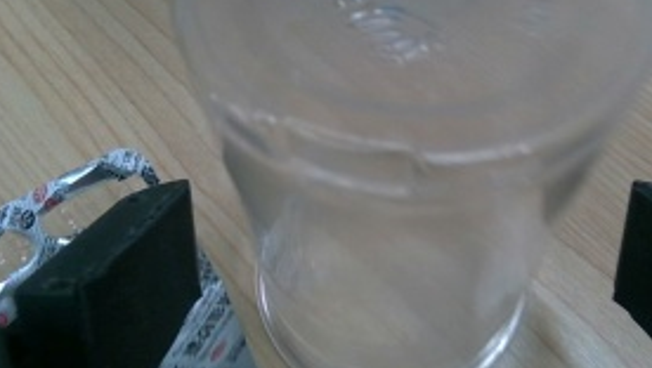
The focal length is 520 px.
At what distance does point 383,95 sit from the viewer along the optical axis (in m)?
0.145

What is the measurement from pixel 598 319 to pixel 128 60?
0.526 feet

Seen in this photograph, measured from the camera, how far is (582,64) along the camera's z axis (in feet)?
0.489

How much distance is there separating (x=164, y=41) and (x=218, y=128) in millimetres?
45

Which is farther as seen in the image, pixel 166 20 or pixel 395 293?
pixel 166 20

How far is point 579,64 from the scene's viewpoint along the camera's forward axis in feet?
0.489

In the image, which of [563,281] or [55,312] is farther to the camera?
[563,281]

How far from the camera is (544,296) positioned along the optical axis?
0.409ft

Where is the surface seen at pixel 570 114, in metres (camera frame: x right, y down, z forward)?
(0.070, -0.020, 0.141)

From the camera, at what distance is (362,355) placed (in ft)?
0.403

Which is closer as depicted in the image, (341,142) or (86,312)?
(86,312)

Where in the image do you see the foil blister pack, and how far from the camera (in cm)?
(3, 248), 12.0 cm

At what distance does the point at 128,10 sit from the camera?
0.185 m

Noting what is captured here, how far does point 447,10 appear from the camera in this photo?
16.3cm

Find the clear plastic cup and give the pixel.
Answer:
(405, 142)

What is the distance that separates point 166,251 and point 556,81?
0.119 metres

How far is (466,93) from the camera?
0.473 feet

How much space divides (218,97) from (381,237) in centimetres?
7.0

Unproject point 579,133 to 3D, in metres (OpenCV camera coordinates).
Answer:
(0.073, -0.015, 0.142)
